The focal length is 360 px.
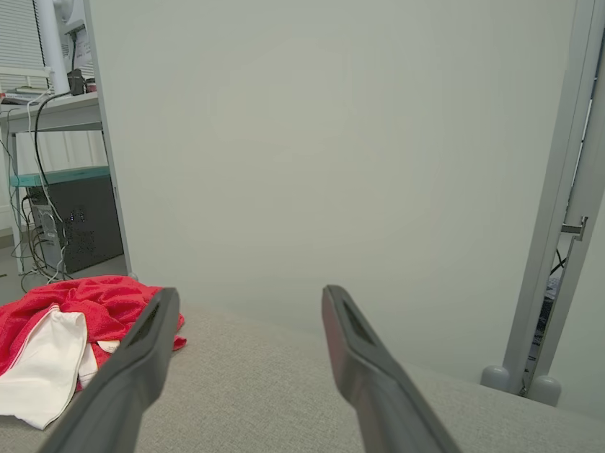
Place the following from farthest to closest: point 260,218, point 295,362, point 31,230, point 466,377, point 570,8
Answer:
point 31,230, point 260,218, point 466,377, point 570,8, point 295,362

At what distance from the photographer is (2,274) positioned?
1740 mm

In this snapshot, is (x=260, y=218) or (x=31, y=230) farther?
(x=31, y=230)

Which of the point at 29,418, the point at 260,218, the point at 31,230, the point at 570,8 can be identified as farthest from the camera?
the point at 31,230

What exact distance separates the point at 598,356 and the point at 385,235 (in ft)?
1.162

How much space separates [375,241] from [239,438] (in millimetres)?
461

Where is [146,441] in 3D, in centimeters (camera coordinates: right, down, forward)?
(-12.8, 17.9, 26.4)

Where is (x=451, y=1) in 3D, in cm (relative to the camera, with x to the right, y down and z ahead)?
(20.5, -31.4, 56.3)

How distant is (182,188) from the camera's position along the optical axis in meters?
0.854

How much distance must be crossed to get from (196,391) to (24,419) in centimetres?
15.7

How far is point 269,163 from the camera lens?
2.420ft

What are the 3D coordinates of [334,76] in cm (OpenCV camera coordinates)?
(5.2, -25.3, 65.1)

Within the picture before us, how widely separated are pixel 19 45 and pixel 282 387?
118.04 inches

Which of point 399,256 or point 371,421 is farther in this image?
point 399,256

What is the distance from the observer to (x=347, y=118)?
65.5cm

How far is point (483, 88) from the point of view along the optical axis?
56.6 cm

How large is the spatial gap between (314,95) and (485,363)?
549 mm

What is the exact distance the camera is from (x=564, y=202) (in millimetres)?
551

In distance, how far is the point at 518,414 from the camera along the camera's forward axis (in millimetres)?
345

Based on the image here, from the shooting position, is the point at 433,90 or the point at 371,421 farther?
the point at 433,90

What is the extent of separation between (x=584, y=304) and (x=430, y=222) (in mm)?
241

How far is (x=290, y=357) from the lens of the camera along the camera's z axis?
412 millimetres

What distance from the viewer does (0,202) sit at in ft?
7.185
